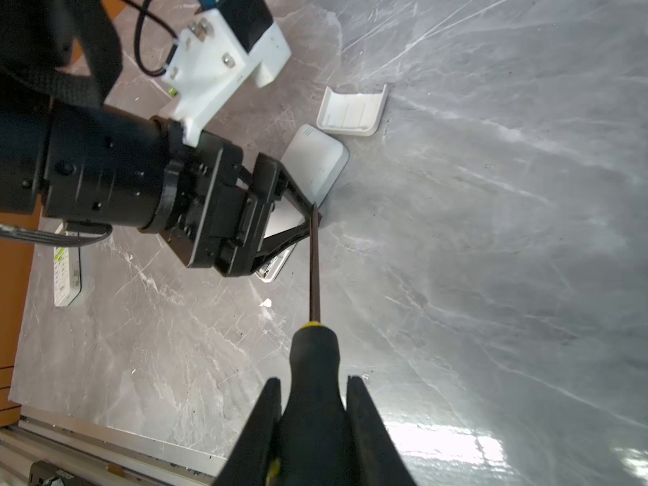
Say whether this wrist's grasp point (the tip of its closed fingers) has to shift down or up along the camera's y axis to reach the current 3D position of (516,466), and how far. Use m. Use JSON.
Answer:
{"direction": "down", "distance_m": 0.063}

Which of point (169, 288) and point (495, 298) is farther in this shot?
point (169, 288)

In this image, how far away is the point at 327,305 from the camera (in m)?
0.218

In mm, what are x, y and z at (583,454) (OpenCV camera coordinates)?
(127, 97, 141)

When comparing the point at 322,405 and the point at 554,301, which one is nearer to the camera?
the point at 322,405

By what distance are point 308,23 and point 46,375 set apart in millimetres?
632

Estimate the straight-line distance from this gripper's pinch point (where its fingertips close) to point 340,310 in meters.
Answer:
0.118

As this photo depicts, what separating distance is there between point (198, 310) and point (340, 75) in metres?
0.260

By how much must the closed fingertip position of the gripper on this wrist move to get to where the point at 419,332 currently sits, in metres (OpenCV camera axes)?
(0.067, 0.007, 0.088)

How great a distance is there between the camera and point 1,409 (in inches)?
20.18

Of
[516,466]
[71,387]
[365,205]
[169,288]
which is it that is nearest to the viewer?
[516,466]

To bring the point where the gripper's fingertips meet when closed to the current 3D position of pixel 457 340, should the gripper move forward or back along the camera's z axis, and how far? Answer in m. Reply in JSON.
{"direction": "forward", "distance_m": 0.077}

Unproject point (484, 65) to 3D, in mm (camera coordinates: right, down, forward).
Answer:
(110, -114, 188)

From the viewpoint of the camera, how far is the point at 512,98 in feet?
0.582

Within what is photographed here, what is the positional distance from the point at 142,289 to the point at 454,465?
0.363 meters

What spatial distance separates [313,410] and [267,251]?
122 mm

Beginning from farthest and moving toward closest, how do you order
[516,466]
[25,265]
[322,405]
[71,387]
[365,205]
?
[25,265]
[71,387]
[365,205]
[516,466]
[322,405]

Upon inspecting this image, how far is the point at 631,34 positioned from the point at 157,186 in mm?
270

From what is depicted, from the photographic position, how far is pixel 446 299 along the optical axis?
0.179 metres

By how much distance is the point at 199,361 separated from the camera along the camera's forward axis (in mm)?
276

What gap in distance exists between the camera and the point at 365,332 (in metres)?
0.200

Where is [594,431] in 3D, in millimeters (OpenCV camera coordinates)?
(132, 86, 140)

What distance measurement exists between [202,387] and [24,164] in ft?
0.762

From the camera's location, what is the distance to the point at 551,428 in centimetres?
14.8

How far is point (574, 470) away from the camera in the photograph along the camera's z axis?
0.142 m

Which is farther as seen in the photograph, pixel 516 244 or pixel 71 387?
pixel 71 387

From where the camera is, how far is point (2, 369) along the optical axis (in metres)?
0.519
